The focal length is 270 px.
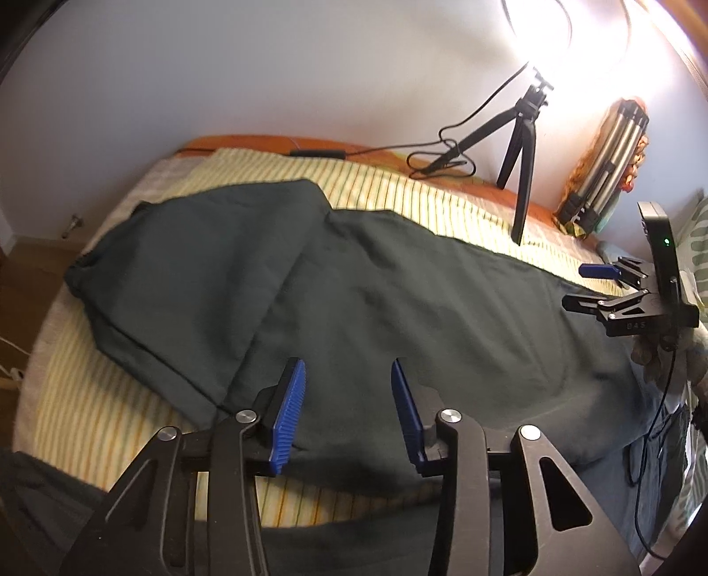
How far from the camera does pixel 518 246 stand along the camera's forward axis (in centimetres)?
28.7

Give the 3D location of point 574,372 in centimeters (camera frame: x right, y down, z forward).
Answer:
(21.0, 7.2, 18.2)

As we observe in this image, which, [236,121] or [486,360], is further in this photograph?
[236,121]

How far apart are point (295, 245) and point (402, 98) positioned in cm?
29.7

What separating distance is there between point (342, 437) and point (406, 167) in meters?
0.329

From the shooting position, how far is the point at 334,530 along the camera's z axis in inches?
3.95

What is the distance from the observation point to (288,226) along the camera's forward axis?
0.197 m

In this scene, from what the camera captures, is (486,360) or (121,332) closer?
(121,332)

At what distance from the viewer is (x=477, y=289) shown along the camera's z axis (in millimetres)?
215

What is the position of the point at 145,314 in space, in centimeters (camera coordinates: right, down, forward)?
(-11.7, 1.1, 12.4)

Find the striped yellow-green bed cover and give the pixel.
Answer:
[89,399]

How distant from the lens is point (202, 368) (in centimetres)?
13.1

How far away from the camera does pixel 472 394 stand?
158 millimetres

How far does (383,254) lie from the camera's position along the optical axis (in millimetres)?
212

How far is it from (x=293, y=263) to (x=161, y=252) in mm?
95

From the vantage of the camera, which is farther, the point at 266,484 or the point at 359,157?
the point at 359,157

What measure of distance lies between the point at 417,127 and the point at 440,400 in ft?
1.325

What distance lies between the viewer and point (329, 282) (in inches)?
7.58
